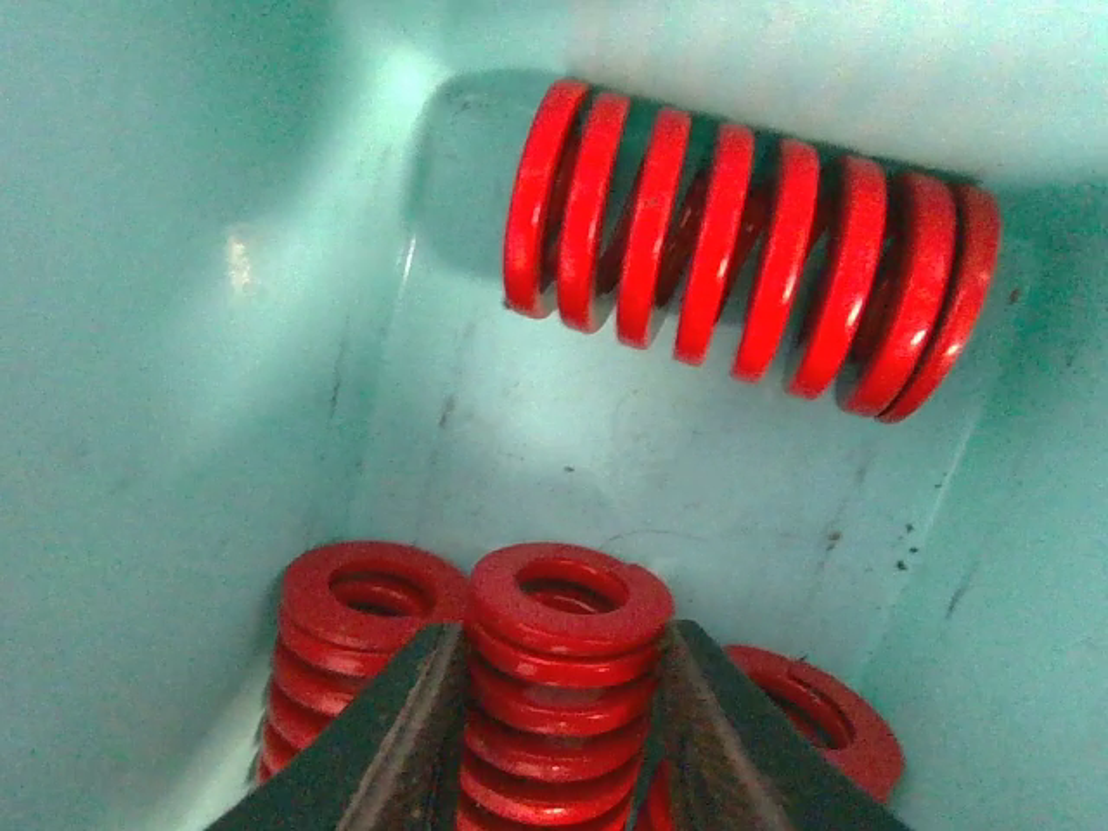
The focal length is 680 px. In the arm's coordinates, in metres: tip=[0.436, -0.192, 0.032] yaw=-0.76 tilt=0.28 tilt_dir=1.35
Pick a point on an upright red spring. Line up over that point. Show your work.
Upright red spring: pixel (568, 632)
Spot straight below the gripper: (556, 666)
Error right in the image ≈ 0.003 m
Error up in the image ≈ 0.011 m
Image right, in the arm's axes = (cos(yaw), sin(yaw)) = (cos(-0.76), sin(-0.76)) = (0.725, -0.689)
Image up, in the arm's axes = (-sin(yaw), cos(yaw)) = (0.689, 0.725)
Move = error right × image right + error up × image up = 0.003 × (0.725, -0.689) + 0.011 × (0.689, 0.725) = (0.010, 0.006) m
Goal = tip + move = (0.436, -0.192) + (0.010, 0.006) = (0.446, -0.186) m
Distance to move = √(0.010² + 0.006²) = 0.012 m
Already lined up (within 0.02 m)? 0.012 < 0.02, so yes
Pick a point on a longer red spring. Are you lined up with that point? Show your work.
Longer red spring: pixel (788, 251)
Spot straight below the gripper: (556, 666)
Error right in the image ≈ 0.028 m
Error up in the image ≈ 0.055 m
Image right, in the arm's axes = (cos(yaw), sin(yaw)) = (cos(-0.76), sin(-0.76)) = (0.725, -0.689)
Image up, in the arm's axes = (-sin(yaw), cos(yaw)) = (0.689, 0.725)
Move = error right × image right + error up × image up = 0.028 × (0.725, -0.689) + 0.055 × (0.689, 0.725) = (0.058, 0.021) m
Goal = tip + move = (0.436, -0.192) + (0.058, 0.021) = (0.494, -0.171) m
Distance to move = √(0.058² + 0.021²) = 0.062 m
Lined up (within 0.02 m)? 0.062 ≥ 0.02, so no
